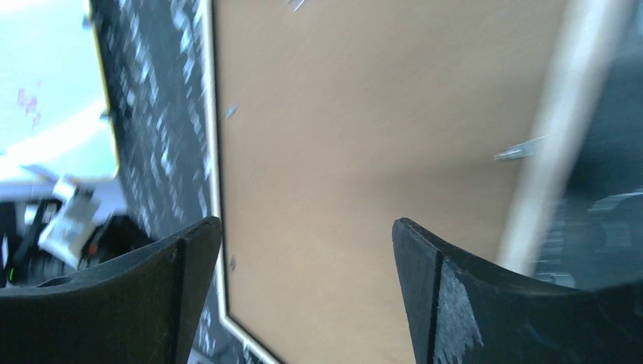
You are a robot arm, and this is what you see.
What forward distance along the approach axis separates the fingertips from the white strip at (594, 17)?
8.0 cm
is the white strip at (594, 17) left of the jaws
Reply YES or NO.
NO
